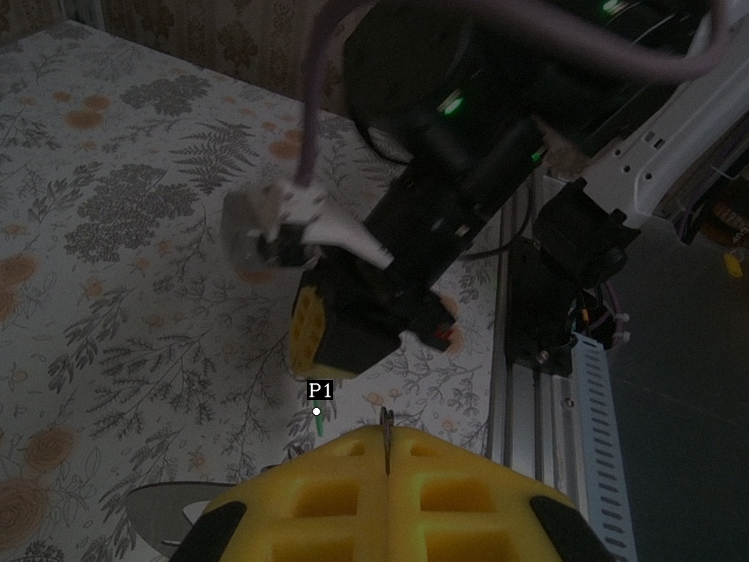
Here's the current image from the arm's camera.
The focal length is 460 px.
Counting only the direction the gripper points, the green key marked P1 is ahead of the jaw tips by twenty-two centimetres.
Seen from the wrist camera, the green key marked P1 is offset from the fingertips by five centimetres left.
